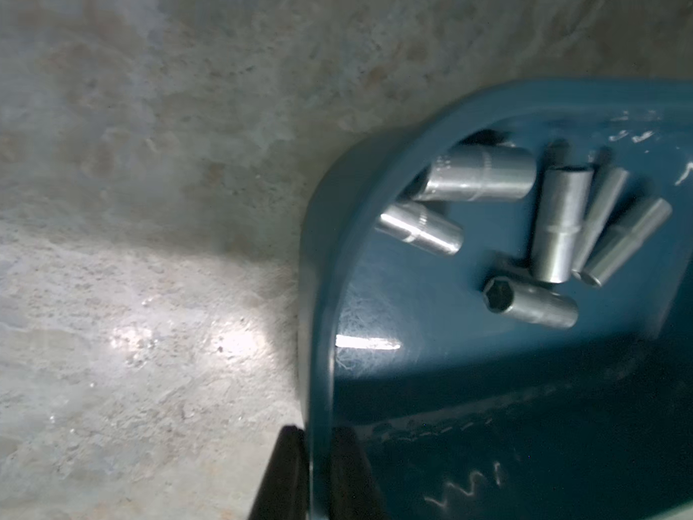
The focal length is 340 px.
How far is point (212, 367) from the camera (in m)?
0.14
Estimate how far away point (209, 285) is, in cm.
12.9
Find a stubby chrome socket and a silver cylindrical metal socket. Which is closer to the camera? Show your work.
Stubby chrome socket: at (418, 226), depth ≈ 12.4 cm
Silver cylindrical metal socket: at (525, 301), depth ≈ 14.9 cm
Depths: 12.4 < 14.9
Closer: stubby chrome socket
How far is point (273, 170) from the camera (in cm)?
12.1
